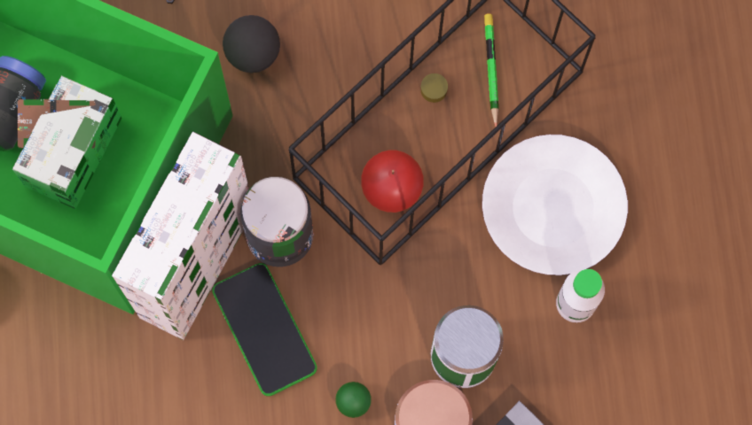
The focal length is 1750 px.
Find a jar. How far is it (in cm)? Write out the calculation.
Pixel: (277, 221)
Endpoints: (243, 230), (311, 213)
Size in the image = √((311 - 243)² + (230 - 213)²) = 70 px
Physical size ≈ 7.5 cm
Distance from the camera = focal length × physical size / size in the image = 1750 × 7.5 / 70 = 187.5 cm
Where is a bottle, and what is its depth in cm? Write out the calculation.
Pixel: (580, 295)
Endpoints: (563, 284), (597, 306)
Size in the image = √((597 - 563)² + (306 - 284)²) = 40 px
Physical size ≈ 4.3 cm
Distance from the camera = focal length × physical size / size in the image = 1750 × 4.3 / 40 = 188.1 cm
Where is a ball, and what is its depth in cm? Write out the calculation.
Pixel: (353, 399)
Endpoints: (340, 387), (366, 412)
Size in the image = √((366 - 340)² + (412 - 387)²) = 36 px
Physical size ≈ 3.9 cm
Distance from the camera = focal length × physical size / size in the image = 1750 × 3.9 / 36 = 189.6 cm
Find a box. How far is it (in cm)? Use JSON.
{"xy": [185, 236], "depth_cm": 177.3}
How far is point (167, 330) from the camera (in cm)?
196.7
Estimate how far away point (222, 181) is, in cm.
178.8
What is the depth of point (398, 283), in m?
1.995
